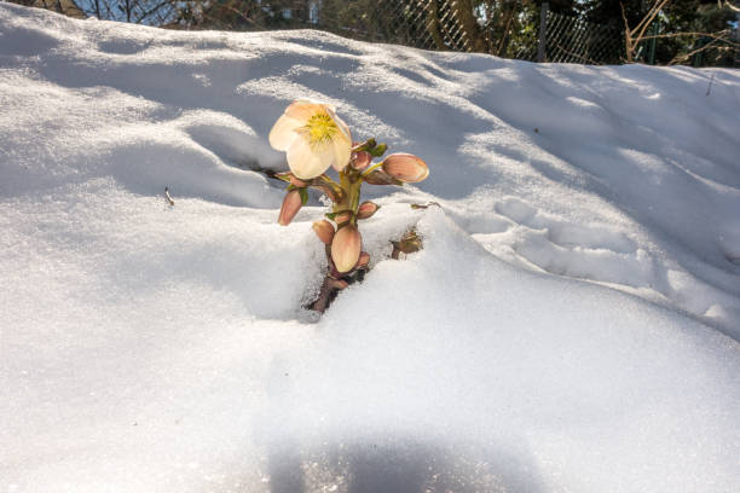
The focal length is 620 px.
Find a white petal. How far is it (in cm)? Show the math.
Position in the image: (308, 158)
Opposite edges: (288, 158), (334, 157)
Apparent size = √((334 - 288)² + (158 - 157)²) = 46 px
Physical size ≈ 3.5 cm
Depth = focal length × physical size / apparent size = 620 × 3.5 / 46 = 47.2 cm
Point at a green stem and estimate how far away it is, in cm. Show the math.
Position in the image: (350, 192)
Opposite edges: (350, 167), (352, 222)
Apparent size = √((352 - 350)² + (222 - 167)²) = 55 px
Physical size ≈ 4.5 cm
Depth = focal length × physical size / apparent size = 620 × 4.5 / 55 = 50.7 cm
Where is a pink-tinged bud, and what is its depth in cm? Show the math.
Position in the image: (346, 248)
Opposite edges: (341, 272), (350, 225)
Apparent size = √((350 - 341)² + (272 - 225)²) = 48 px
Physical size ≈ 3.7 cm
Depth = focal length × physical size / apparent size = 620 × 3.7 / 48 = 47.8 cm
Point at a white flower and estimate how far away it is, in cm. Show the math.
Position in the image: (312, 138)
Opposite edges: (282, 115), (345, 166)
Apparent size = √((345 - 282)² + (166 - 115)²) = 81 px
Physical size ≈ 6.1 cm
Depth = focal length × physical size / apparent size = 620 × 6.1 / 81 = 46.7 cm
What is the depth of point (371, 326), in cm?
47.8
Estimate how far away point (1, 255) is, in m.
0.508
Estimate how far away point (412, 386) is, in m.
0.444
